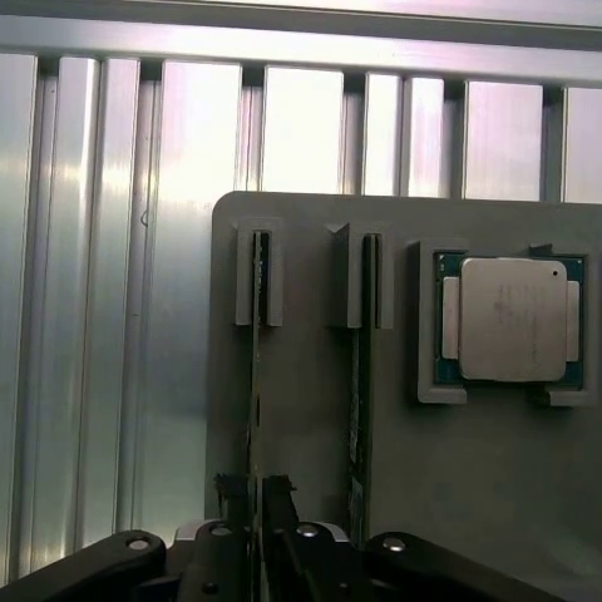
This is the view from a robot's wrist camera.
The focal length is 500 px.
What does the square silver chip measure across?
about 1.5 in

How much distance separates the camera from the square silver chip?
about 6.7 in

